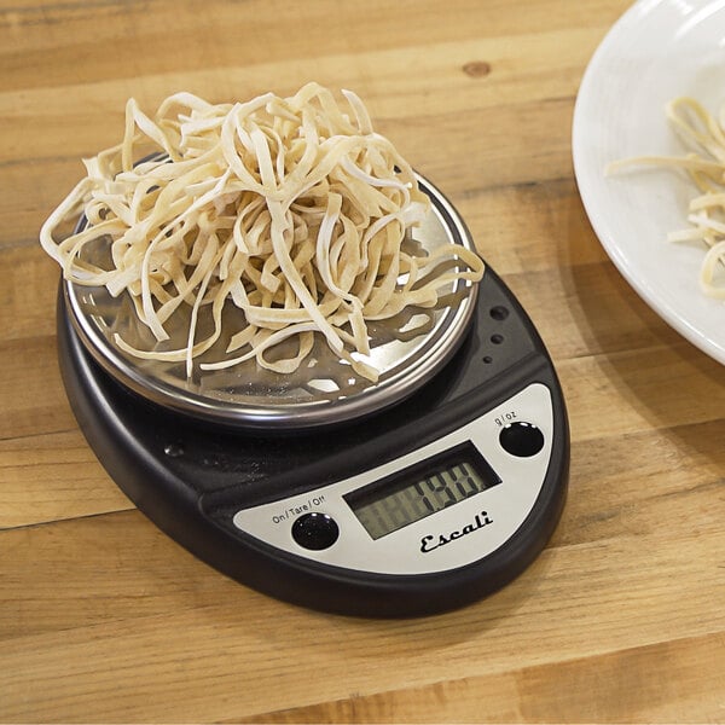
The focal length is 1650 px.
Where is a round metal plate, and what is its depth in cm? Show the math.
Pixel: (314, 376)
Endpoints: (108, 372), (467, 329)
Size in pixels = sqrt((467 - 108)^2 + (372 - 329)^2) = 362 px
True size: about 11.7 cm
Depth = focal length * true size / size in pixels = 1650 * 11.7 / 362 = 53.3 cm
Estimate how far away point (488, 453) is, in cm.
54.1
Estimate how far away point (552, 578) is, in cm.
53.8
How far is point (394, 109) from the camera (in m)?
0.676
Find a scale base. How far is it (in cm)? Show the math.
Pixel: (314, 458)
Endpoints: (111, 473), (568, 454)
Size in pixels = sqrt((568 - 111)^2 + (473 - 454)^2) = 457 px
True size: about 14.8 cm
Depth = focal length * true size / size in pixels = 1650 * 14.8 / 457 = 53.4 cm
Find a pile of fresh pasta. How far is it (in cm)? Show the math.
Pixel: (257, 225)
Endpoints: (58, 207), (479, 257)
Size in pixels = sqrt((479 - 58)^2 + (257 - 207)^2) = 424 px
True size: about 13.9 cm
Depth = focal length * true size / size in pixels = 1650 * 13.9 / 424 = 54.1 cm
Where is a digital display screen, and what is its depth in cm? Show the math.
Pixel: (422, 489)
Endpoints: (357, 516), (487, 463)
Size in pixels = sqrt((487 - 357)^2 + (516 - 463)^2) = 140 px
True size: about 4.6 cm
Depth = focal length * true size / size in pixels = 1650 * 4.6 / 140 = 54.2 cm
